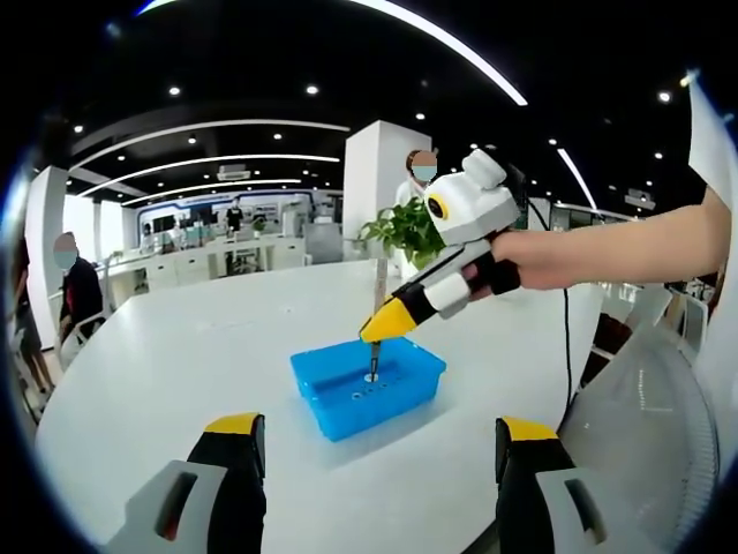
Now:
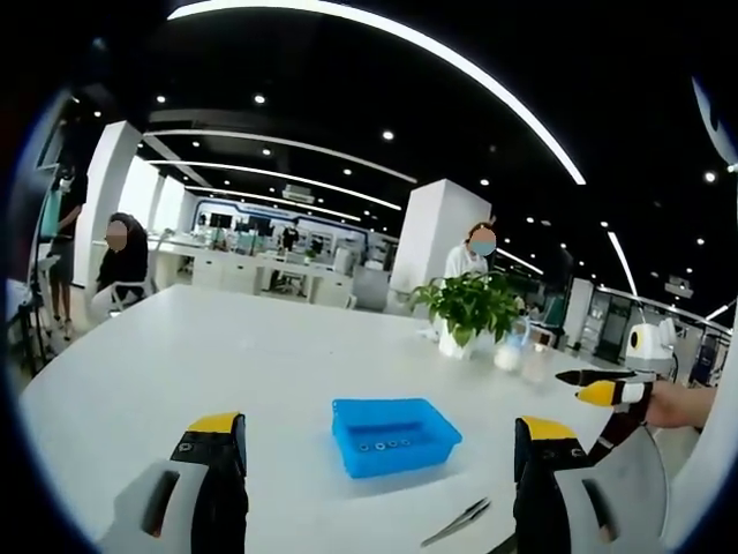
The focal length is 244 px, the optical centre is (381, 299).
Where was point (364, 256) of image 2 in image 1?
[313, 215]
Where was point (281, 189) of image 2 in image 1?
[216, 173]
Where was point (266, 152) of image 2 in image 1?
[192, 141]
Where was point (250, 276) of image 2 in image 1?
[204, 266]
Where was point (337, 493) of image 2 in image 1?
[319, 463]
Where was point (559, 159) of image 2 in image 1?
[497, 83]
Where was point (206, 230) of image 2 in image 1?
[153, 238]
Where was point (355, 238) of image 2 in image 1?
[300, 200]
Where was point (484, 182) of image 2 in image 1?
[420, 117]
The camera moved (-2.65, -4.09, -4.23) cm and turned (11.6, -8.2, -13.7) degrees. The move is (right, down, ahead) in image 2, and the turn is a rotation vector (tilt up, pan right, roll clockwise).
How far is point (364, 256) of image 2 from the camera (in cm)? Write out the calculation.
Same point in image 1: (313, 215)
Lens distortion: small
With the camera's turn undone = (313, 215) rotated by (-11.6, 8.2, 13.7) degrees = (366, 260)
Parallax in y = 260 − 256 = 4 px, too small to triangulate
Estimated depth ≈ 499.2 cm
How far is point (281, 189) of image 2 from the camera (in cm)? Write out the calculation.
Same point in image 1: (216, 173)
Lens distortion: too large to triangulate
Estimated depth ≈ 462.4 cm
